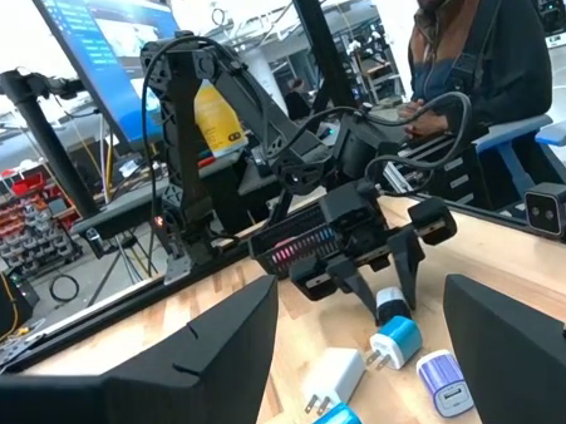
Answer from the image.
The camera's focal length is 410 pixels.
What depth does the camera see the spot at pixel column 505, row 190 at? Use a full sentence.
In camera coordinates, the spot at pixel column 505, row 190 has a depth of 82.5 centimeters.
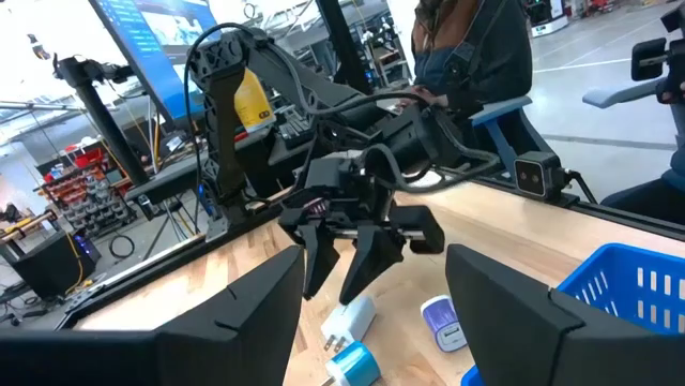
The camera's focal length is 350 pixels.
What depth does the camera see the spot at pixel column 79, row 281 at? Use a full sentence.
In camera coordinates, the spot at pixel column 79, row 281 has a depth of 353.4 centimeters.
